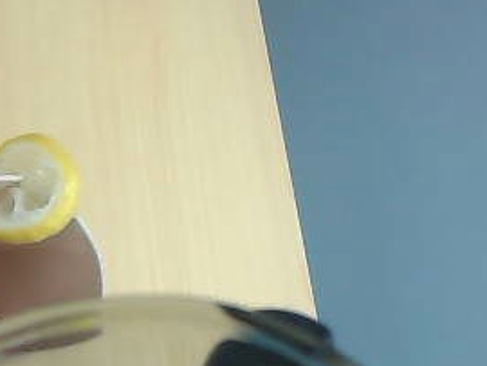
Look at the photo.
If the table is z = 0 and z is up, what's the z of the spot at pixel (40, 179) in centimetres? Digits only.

9.8

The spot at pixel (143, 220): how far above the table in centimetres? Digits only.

0.0

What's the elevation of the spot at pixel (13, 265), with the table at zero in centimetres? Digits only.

5.7

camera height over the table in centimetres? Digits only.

31.9

